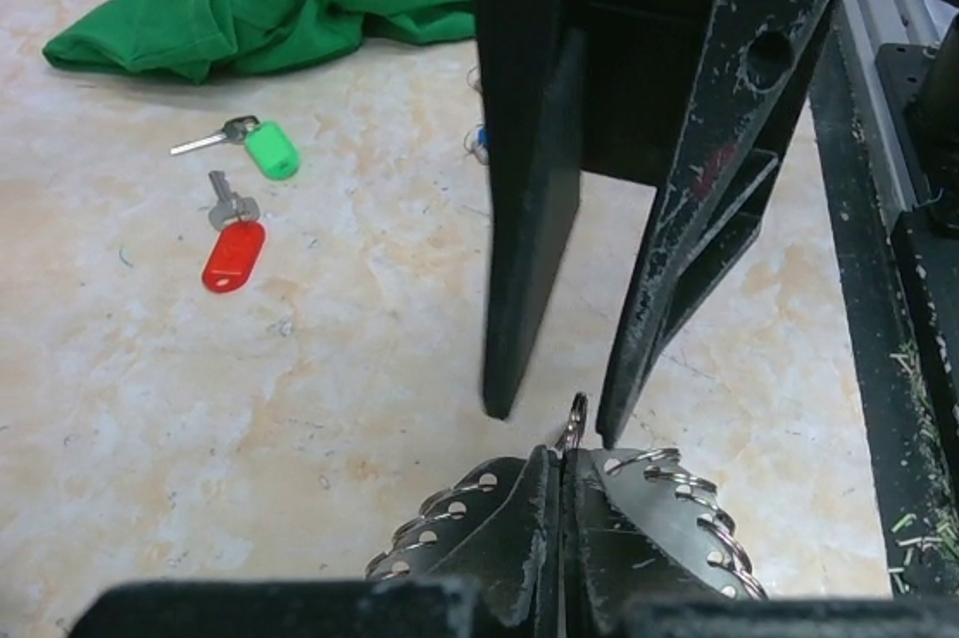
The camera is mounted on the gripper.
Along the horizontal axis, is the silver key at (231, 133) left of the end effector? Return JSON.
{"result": true}

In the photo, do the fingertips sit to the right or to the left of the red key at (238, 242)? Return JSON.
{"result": "right"}

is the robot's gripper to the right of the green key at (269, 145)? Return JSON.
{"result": true}

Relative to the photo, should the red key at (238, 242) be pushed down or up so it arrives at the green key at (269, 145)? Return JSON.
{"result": "up"}

